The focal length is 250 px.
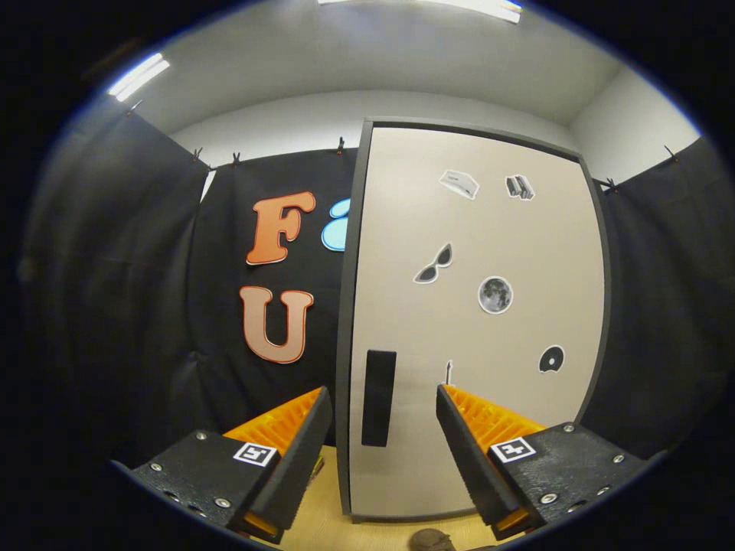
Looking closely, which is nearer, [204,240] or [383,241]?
[383,241]

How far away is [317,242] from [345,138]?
0.625 m

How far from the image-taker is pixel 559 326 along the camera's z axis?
0.236m

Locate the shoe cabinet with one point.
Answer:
[603,321]

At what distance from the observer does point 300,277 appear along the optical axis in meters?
0.799

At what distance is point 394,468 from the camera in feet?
0.747

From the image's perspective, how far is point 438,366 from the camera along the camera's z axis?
246 mm

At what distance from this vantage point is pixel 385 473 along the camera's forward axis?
0.228 metres

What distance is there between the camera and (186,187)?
835 millimetres

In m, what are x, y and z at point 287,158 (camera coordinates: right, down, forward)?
(-0.355, -0.588, 0.951)

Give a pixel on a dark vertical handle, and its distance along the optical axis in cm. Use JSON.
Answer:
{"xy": [379, 398], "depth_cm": 24.3}

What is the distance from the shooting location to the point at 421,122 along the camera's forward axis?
0.994ft

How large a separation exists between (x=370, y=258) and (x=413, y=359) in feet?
0.437

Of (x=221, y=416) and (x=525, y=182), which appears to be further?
(x=221, y=416)

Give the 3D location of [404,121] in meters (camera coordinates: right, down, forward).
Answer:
(0.051, -0.267, 0.306)

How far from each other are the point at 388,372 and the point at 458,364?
0.252 feet

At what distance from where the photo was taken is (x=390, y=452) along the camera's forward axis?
23.3cm

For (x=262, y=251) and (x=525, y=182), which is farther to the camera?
(x=262, y=251)

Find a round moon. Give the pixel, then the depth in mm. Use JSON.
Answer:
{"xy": [495, 295], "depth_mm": 252}

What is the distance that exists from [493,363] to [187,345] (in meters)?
1.017

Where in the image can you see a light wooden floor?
(328, 528)
